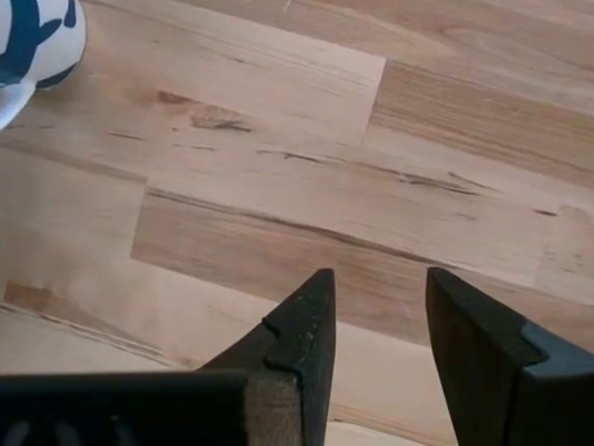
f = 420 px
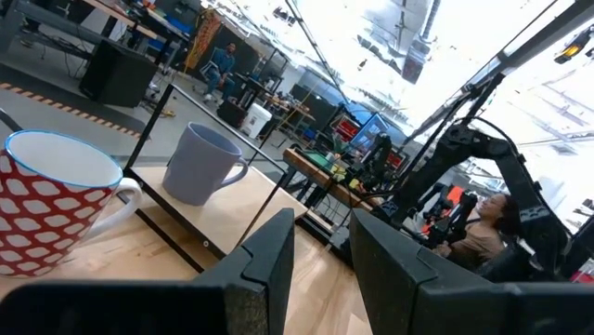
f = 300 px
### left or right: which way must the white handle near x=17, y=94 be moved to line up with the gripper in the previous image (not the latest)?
right

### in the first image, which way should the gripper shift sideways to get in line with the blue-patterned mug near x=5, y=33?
left

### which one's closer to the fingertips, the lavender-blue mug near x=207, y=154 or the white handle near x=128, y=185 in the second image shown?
white handle

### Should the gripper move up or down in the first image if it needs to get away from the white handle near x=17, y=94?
down

